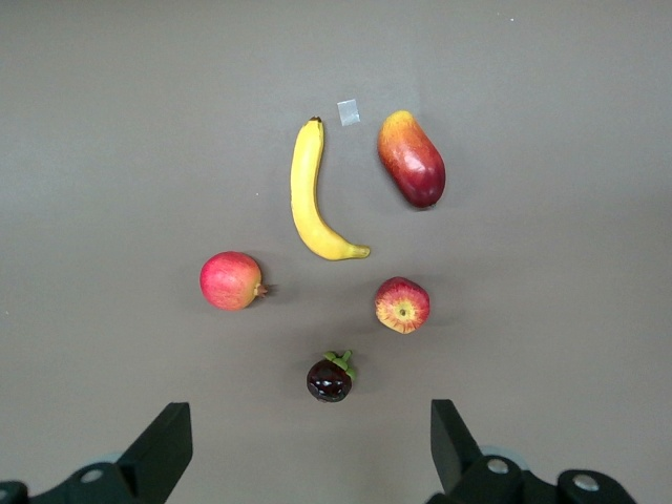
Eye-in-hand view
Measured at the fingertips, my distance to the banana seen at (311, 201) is 38.8 centimeters.
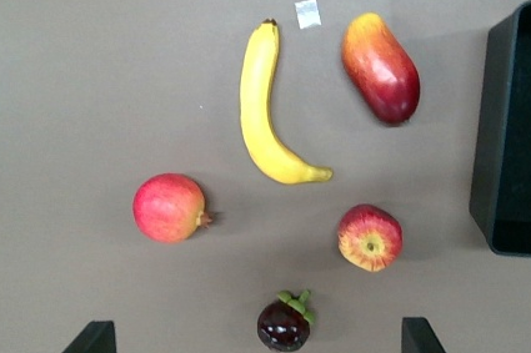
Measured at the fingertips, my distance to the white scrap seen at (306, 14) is 43.8 centimeters.
